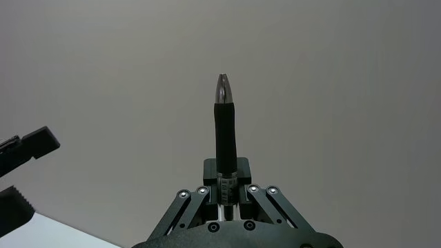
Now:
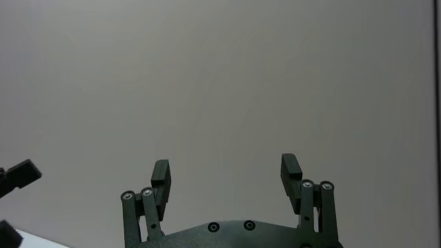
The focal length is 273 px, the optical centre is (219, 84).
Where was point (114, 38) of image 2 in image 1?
[139, 15]
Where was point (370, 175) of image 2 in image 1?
[437, 164]
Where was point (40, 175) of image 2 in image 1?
[58, 145]
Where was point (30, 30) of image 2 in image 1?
[53, 11]
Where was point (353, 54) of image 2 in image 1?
[416, 21]
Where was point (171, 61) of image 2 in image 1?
[199, 38]
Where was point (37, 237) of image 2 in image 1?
[57, 222]
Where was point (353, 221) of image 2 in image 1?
[412, 218]
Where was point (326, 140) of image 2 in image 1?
[380, 123]
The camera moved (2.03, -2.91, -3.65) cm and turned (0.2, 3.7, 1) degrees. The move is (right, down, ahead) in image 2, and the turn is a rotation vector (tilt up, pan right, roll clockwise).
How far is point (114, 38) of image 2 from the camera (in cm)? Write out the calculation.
Same point in image 1: (139, 15)
Lens distortion: small
Without the rotation = (139, 15) rotated by (-0.2, -3.7, -1) degrees = (118, 16)
Disparity in y = 16 - 38 = -22 px
Pixels from centre = 16 - 84 = -68 px
Depth = (focal length * move down - pixels from centre * move ahead) / disparity = (273 * (-2.91) - (-68) * (-3.65)) / (-22) = (-794.43 - 248.2) / (-22) = -1042.63 / (-22) = 47.4 cm
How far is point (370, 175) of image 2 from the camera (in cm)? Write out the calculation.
Same point in image 1: (437, 164)
Lens distortion: small
Without the rotation = (437, 164) rotated by (-0.2, -3.7, -1) degrees = (411, 158)
Disparity in x = 411 - 370 = 41 px
Pixels from centre = 411 - 219 = 192 px
Depth = (focal length * move right - pixels from centre * move ahead) / disparity = (273 * 2.03 - 192 * (-3.65)) / 41 = (554.19 - (-700.8)) / 41 = 1254.99 / 41 = 30.6 cm
